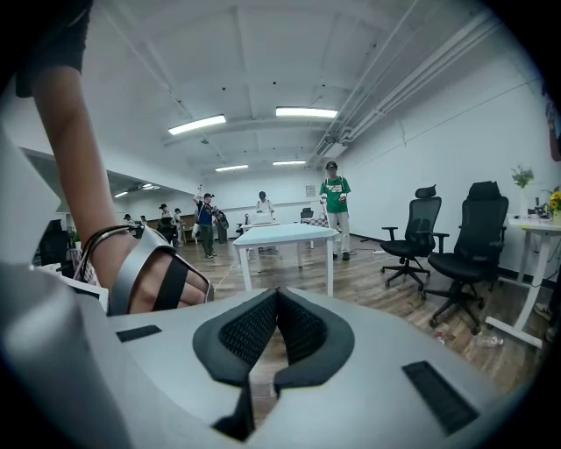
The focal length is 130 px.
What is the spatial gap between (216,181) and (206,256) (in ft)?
11.864

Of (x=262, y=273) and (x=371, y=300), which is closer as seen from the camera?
(x=371, y=300)

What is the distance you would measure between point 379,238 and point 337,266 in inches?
71.22

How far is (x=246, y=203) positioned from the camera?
18.273 feet

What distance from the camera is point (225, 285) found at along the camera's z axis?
1.676m

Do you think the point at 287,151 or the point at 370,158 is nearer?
the point at 370,158

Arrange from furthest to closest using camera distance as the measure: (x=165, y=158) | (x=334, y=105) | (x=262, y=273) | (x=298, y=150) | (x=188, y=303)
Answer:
(x=298, y=150)
(x=165, y=158)
(x=334, y=105)
(x=262, y=273)
(x=188, y=303)

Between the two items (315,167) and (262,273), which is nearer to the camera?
(262,273)

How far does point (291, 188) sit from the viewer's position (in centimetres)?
566.0

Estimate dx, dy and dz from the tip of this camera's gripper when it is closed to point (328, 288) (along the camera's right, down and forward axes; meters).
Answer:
(0.444, 0.530, 0.960)

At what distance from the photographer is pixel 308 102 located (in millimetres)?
2472

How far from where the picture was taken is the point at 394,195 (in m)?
2.301

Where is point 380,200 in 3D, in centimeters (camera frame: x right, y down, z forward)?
(245.6, -53.5, 271.6)

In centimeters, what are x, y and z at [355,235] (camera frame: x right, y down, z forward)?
(247.2, 41.9, 393.1)

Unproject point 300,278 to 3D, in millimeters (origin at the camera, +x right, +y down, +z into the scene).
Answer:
(297, 785, 1763)

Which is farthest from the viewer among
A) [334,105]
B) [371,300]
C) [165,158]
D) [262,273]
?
[165,158]

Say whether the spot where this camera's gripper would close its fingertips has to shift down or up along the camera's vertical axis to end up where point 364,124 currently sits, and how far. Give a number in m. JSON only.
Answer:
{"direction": "up", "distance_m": 2.176}

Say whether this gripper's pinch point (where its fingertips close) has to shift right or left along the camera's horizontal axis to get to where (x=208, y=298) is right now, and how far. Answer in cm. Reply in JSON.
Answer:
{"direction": "left", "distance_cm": 8.0}

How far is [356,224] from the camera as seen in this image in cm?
380.6

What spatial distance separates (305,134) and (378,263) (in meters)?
3.942

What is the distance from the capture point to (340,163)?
166.24 inches

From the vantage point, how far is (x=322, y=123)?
121.93 inches

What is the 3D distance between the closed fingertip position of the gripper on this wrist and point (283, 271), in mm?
2077

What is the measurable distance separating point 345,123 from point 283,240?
3562mm

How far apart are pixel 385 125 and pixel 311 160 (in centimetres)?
301.8

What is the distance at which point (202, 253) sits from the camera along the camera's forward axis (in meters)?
3.551

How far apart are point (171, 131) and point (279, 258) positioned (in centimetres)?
345.0
